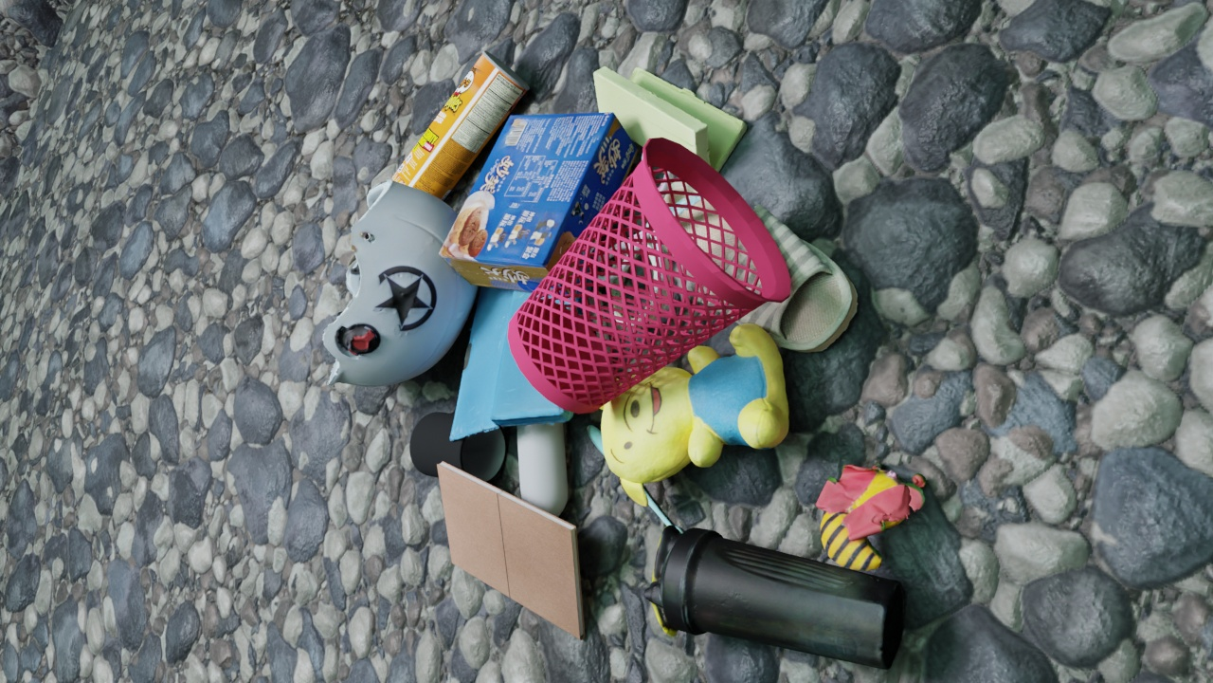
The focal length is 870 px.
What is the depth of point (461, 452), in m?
1.003
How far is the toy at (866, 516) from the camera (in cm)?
73.9
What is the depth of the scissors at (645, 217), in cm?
93.6
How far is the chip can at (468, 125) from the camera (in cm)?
116.4
